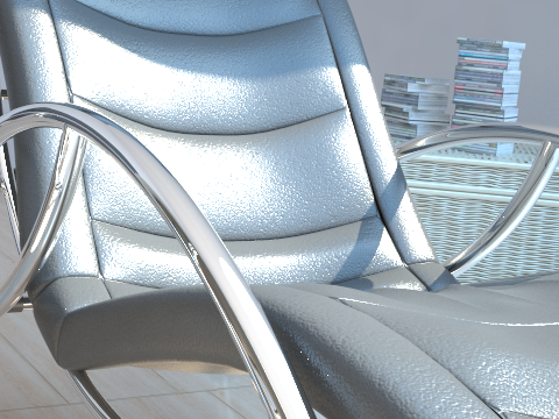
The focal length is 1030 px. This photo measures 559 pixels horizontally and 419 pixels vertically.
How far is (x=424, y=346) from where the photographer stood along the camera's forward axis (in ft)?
2.79

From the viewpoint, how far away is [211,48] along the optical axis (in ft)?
5.77

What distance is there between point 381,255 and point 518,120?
2066mm

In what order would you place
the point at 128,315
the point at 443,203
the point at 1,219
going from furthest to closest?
the point at 1,219, the point at 443,203, the point at 128,315

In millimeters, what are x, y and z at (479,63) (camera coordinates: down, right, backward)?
(-375, 509, -2666)

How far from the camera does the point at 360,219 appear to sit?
172cm

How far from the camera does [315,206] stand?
5.57 ft

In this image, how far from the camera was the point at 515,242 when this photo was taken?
8.44 ft

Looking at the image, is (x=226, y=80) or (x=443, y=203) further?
(x=443, y=203)

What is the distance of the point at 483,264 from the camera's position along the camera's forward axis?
2570mm

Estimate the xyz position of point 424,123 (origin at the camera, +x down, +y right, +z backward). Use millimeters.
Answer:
(-233, 391, -2821)

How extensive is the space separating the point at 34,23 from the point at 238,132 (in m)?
0.39

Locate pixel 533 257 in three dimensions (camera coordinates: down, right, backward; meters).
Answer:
(0.12, 0.62, -2.58)

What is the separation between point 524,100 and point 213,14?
2018mm

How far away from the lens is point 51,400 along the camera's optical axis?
2.07 m

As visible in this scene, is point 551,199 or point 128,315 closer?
point 128,315

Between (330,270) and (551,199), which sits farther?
(551,199)

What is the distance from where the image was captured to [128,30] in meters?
1.68

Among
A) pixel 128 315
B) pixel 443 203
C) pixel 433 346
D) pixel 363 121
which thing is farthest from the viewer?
pixel 443 203

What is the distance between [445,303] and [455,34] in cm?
288

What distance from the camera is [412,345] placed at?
837 millimetres

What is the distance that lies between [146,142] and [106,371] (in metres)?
0.84

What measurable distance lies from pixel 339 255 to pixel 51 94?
52cm
